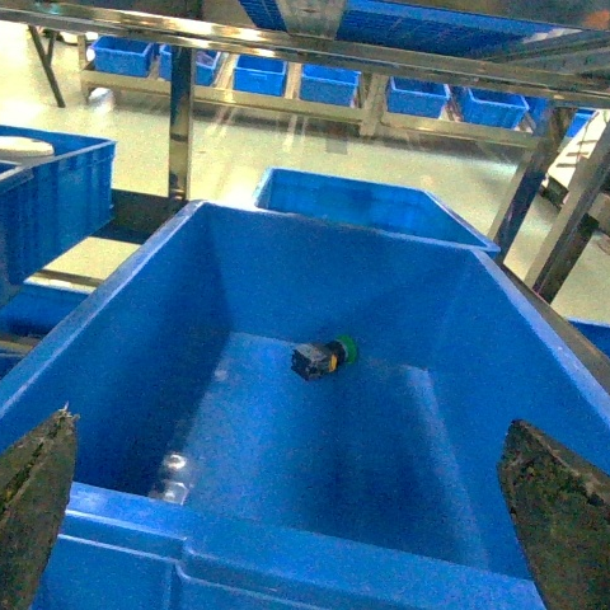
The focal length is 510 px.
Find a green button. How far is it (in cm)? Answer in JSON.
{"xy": [324, 357], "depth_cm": 60.3}
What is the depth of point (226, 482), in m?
0.452
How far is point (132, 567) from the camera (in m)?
0.208
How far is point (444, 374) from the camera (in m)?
0.595
